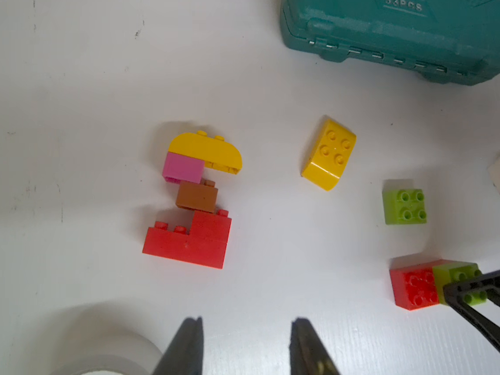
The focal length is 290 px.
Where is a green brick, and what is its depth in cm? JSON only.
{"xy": [402, 201], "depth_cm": 28.0}
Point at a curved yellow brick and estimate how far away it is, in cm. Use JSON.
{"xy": [220, 155], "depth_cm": 24.9}
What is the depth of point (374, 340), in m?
0.271
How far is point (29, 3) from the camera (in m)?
0.275
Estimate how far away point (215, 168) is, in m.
0.267
